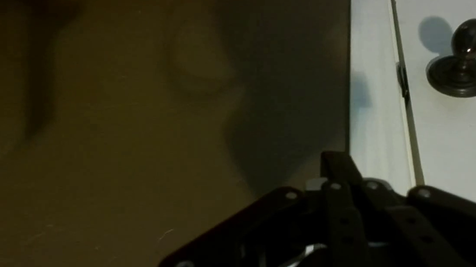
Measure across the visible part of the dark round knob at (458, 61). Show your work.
True size ≈ 7.4 cm
Opposite edges: (457, 28), (460, 97)
Size in the image = √((460 − 457)² + (97 − 28)²) = 69 px
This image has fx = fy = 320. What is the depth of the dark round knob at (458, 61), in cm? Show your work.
Distance from the camera = focal length × true size / size in the image = 320 × 7.4 / 69 = 34.3 cm
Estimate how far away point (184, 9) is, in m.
0.586
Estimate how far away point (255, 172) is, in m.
0.336
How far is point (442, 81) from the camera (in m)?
0.358
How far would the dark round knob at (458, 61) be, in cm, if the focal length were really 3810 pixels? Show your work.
Distance from the camera = focal length × true size / size in the image = 3810 × 7.4 / 69 = 408.6 cm
